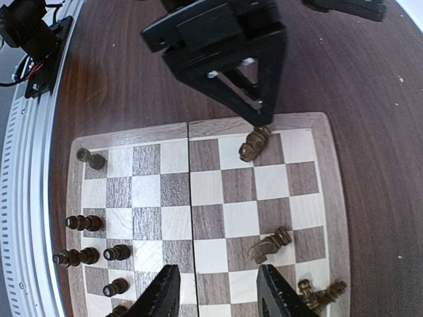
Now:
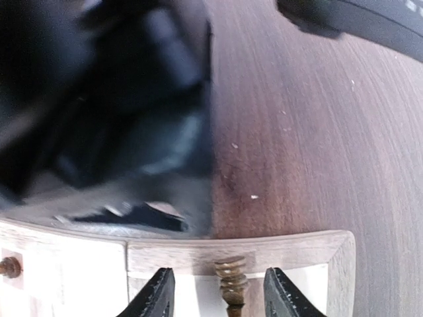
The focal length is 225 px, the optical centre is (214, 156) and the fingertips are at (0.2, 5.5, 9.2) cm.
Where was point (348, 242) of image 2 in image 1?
[322, 117]
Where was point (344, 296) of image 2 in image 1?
[328, 152]
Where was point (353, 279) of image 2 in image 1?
[331, 141]
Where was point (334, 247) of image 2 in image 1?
[313, 119]
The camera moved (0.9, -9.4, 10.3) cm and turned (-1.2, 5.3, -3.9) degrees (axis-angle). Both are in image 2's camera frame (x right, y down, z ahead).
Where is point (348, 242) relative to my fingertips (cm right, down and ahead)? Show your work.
Same point in image 1: (322, 117)
Lens distortion: too large to triangulate
Depth by eye ≈ 12.1 cm
Right of the camera ≈ 8.7 cm
Down from the camera ≈ 5.6 cm
From the fingertips = (right, down, depth) - fingertips = (8.7, 5.6, 12.1) - (0.2, 5.5, 9.2) = (8.5, 0.1, 2.9) cm
Between the fingers? no
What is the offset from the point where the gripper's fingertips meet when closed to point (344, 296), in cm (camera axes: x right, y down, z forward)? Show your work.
Same point in image 1: (328, 152)
Lens distortion: too large to triangulate
Depth by eye ≈ 11.0 cm
Right of the camera ≈ 8.5 cm
Down from the camera ≈ 9.2 cm
From the fingertips = (right, down, depth) - fingertips = (8.5, 9.2, 11.0) - (0.2, 5.5, 9.2) = (8.3, 3.7, 1.8) cm
Between the fingers? no
